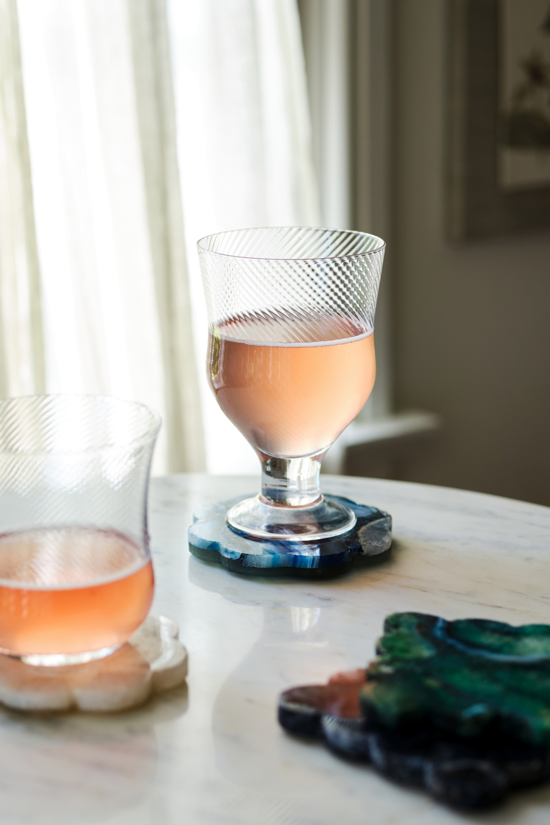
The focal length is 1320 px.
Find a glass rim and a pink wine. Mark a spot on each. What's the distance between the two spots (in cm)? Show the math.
Glass rim: at (309, 258), depth ≈ 68.2 cm
Pink wine: at (291, 381), depth ≈ 62.1 cm
Gap across the image ≈ 6.6 cm
Depth gap = 68.2 − 62.1 = 6.1 cm
Straight-line distance = √(gap across the image² + depth gap²) = √(6.6² + 6.1²) = 9.0 cm
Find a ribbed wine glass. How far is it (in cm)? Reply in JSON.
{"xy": [292, 361], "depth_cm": 61.8}
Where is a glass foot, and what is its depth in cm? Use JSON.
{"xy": [291, 519], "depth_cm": 64.8}
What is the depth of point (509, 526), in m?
0.69
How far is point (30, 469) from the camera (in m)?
0.53
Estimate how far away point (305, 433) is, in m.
0.64
